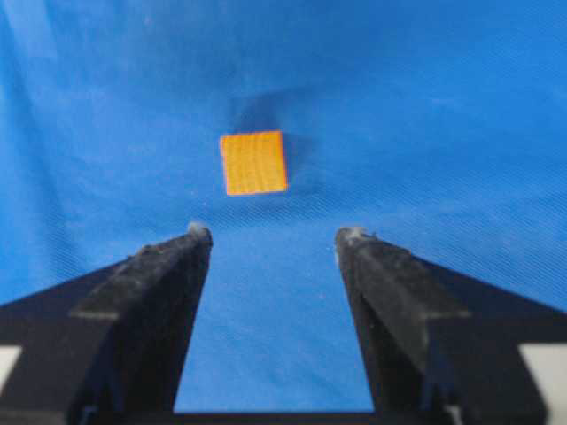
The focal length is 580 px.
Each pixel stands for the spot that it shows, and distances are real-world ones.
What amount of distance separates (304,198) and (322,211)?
0.034 ft

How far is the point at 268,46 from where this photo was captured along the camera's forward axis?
0.848 feet

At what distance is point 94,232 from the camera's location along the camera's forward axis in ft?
0.891

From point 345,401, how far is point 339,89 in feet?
0.485

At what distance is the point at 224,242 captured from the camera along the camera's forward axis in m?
0.270

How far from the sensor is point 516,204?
0.263 m

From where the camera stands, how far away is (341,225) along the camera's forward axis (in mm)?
267

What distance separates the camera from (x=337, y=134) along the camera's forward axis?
0.859ft

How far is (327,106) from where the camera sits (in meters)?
0.261

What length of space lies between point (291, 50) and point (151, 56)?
63mm

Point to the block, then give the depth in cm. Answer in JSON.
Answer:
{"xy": [252, 162], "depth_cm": 23.8}

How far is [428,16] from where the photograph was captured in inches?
10.01

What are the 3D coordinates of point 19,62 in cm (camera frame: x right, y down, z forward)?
(-12.0, -7.3, 26.3)

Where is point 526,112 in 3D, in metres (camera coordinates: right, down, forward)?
(0.110, -0.048, 0.258)

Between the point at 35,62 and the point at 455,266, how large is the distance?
0.215 meters
